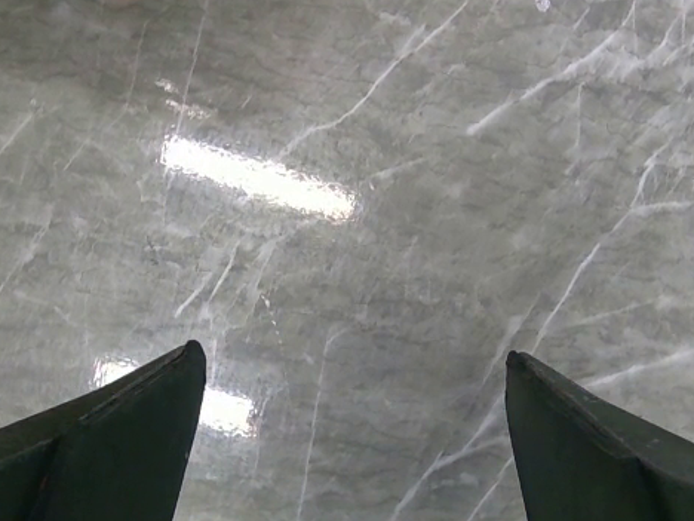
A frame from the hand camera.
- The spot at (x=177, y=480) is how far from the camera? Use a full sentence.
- Relative to the camera, the spot at (x=177, y=480) sits at a depth of 13.1 cm.
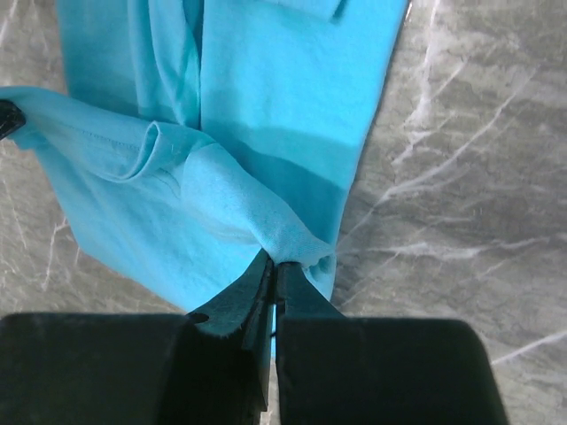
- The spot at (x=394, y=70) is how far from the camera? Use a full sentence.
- Relative to the camera, the spot at (x=394, y=70) sits at a depth of 14.9 cm.
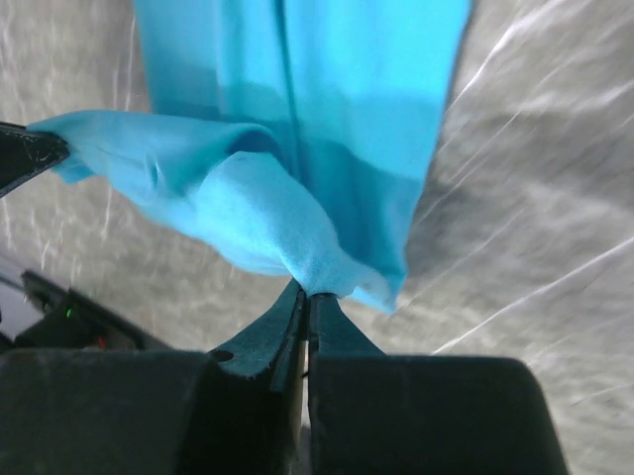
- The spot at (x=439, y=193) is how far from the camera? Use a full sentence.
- Relative to the camera, the spot at (x=439, y=193) sits at a depth of 21.1 cm.
